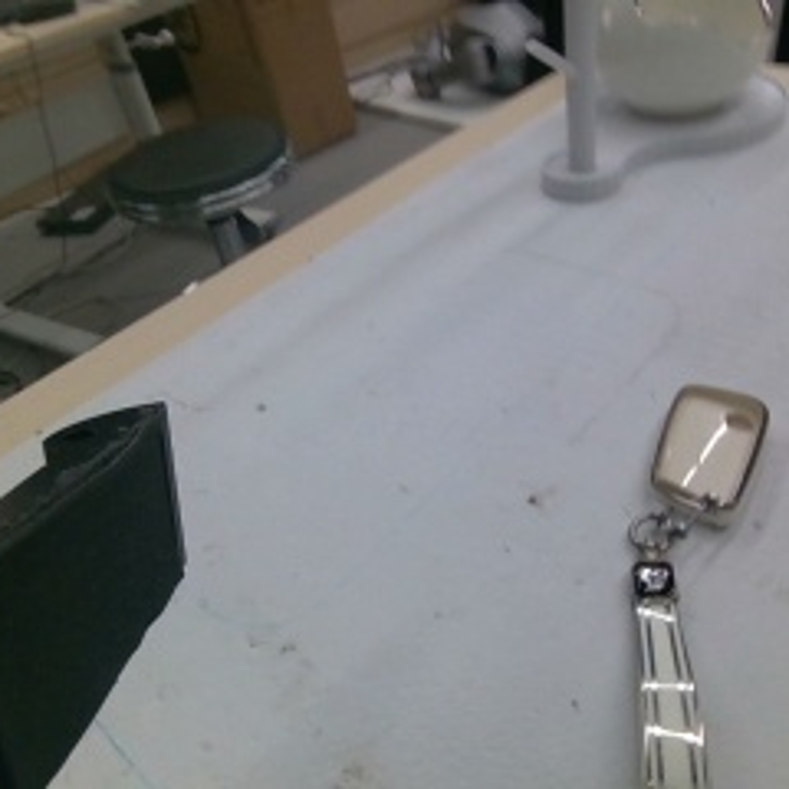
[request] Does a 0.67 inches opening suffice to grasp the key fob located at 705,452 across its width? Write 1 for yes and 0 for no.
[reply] 0
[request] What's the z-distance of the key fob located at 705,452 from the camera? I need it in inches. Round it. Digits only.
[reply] 12
